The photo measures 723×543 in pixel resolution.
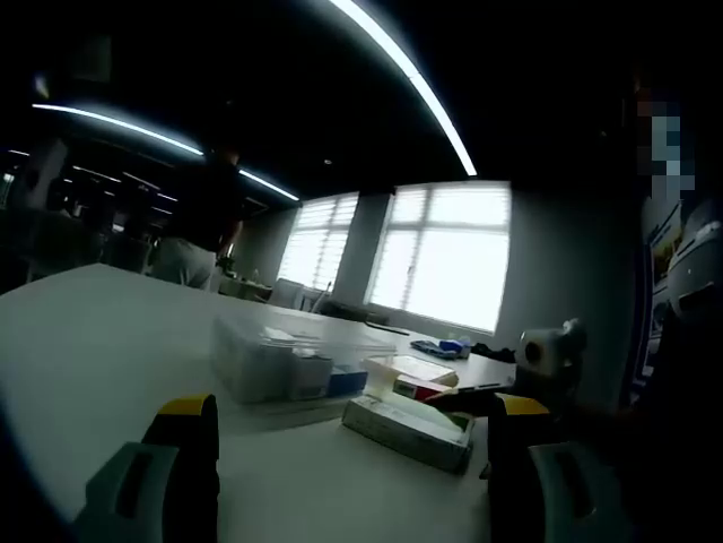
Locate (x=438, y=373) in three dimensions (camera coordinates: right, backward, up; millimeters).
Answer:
(172, -460, -186)

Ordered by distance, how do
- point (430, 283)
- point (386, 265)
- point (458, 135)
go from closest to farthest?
point (458, 135)
point (430, 283)
point (386, 265)

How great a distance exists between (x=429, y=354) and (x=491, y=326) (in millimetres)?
1533

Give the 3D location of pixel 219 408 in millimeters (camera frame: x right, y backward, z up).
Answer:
(-121, -164, -108)

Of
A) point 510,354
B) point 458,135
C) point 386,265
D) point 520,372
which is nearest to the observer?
point 520,372

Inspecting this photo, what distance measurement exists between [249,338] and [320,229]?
3.902 metres

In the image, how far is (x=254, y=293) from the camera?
10.871 feet

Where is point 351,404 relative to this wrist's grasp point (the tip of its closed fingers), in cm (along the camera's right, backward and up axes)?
(-0.3, -9.1, -6.7)

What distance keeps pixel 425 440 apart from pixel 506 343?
7.186 ft

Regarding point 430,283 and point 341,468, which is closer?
point 341,468

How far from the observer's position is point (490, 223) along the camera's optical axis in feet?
7.259

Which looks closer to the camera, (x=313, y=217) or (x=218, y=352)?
(x=218, y=352)

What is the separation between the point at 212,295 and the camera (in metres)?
0.819

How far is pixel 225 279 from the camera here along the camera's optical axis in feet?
10.676

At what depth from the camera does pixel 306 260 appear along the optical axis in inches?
156.71

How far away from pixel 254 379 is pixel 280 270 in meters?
4.417

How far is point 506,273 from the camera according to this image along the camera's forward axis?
6.600 ft

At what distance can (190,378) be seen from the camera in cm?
19.0

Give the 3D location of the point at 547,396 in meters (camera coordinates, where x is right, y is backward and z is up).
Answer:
(0.196, -0.167, -0.114)

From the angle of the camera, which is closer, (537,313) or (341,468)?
(341,468)

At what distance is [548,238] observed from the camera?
1756mm

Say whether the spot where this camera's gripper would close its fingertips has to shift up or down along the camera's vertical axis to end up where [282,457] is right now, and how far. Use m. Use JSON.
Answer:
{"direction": "down", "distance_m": 0.073}

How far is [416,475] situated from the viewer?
5.56 inches

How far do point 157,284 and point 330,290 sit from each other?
2832 millimetres

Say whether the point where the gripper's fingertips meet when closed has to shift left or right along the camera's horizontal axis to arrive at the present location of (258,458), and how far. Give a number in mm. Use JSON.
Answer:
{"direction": "left", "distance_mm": 66}

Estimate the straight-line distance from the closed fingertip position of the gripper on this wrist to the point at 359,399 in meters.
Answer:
0.120

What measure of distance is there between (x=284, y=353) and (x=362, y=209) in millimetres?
3386
